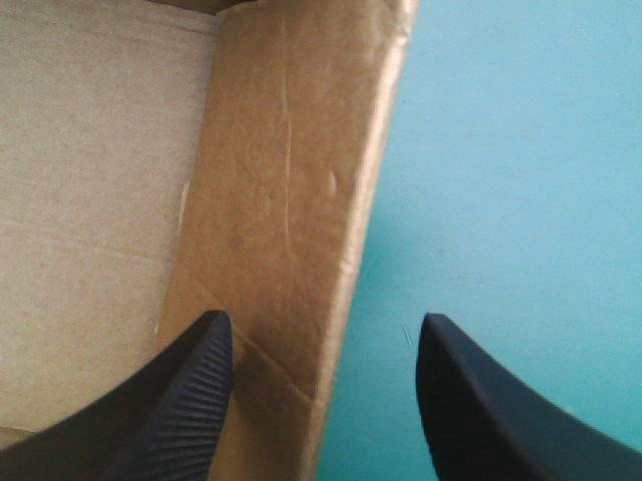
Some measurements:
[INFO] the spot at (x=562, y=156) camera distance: 19.6 cm
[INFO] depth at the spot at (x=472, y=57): 19.1 cm
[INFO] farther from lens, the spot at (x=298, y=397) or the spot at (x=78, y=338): the spot at (x=78, y=338)
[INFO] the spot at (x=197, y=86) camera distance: 18.4 cm
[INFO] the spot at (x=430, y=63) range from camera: 19.0 cm
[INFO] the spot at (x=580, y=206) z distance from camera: 19.8 cm
